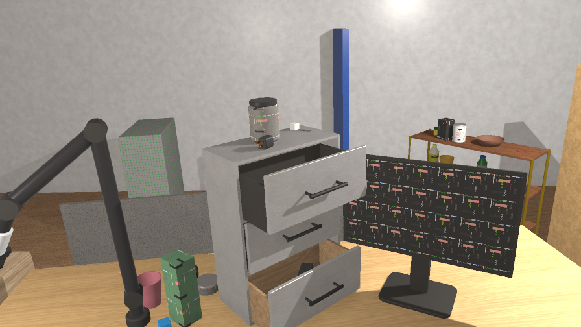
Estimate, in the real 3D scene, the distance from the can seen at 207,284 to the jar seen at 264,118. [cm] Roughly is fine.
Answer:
60 centimetres
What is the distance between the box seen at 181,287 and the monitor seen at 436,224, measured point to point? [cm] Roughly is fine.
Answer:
77 centimetres
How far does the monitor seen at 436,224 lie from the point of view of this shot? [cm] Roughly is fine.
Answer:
123 centimetres
